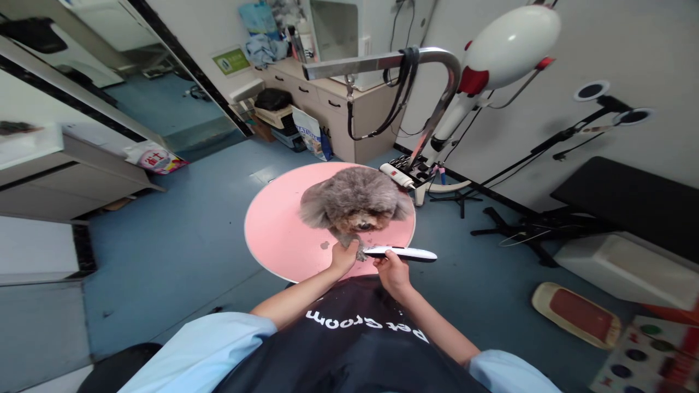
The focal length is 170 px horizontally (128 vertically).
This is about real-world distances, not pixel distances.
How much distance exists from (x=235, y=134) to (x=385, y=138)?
6.668ft

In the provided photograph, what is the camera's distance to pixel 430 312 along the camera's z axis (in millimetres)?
343

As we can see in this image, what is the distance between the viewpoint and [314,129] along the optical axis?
147.9cm

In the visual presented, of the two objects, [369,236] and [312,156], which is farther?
[312,156]

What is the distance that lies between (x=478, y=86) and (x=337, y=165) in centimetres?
70.5

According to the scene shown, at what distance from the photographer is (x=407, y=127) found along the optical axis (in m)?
1.686

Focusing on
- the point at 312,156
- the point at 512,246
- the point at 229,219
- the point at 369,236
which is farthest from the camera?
the point at 312,156

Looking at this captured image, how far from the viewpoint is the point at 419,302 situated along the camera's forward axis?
0.351 meters

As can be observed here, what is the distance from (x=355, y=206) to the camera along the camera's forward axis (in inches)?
12.57

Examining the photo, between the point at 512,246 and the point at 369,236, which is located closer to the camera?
the point at 369,236

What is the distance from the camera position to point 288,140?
196.5cm

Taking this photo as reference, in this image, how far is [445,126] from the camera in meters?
0.883

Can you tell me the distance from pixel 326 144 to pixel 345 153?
237 mm

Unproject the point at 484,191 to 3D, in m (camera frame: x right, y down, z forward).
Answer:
(1.268, -0.099, 1.549)

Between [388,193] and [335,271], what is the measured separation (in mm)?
282

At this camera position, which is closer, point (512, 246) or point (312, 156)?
point (512, 246)

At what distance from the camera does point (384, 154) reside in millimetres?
1948

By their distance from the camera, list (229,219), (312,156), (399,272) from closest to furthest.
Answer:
(399,272)
(229,219)
(312,156)

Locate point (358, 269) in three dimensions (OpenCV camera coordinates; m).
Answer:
(0.046, 0.329, 0.603)

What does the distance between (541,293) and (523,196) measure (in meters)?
0.952

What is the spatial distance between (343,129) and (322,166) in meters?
0.706

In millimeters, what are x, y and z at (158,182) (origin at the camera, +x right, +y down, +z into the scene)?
(-2332, -279, 2132)

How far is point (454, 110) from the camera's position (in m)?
0.796
